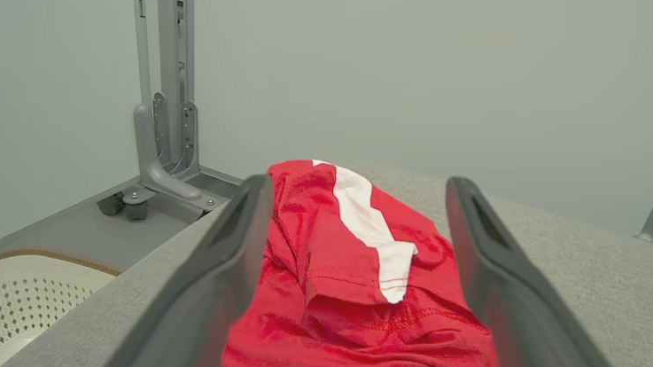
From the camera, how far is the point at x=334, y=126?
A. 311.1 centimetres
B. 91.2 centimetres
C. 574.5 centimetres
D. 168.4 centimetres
B
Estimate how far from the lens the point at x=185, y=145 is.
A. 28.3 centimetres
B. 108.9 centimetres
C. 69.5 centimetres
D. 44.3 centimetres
B
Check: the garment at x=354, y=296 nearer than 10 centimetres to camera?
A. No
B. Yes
A
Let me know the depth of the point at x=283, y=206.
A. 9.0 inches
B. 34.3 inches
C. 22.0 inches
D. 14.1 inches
D
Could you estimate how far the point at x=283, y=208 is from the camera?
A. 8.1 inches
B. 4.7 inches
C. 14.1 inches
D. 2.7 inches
C
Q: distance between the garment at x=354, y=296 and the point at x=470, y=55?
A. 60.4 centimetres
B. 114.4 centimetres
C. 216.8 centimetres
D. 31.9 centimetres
A
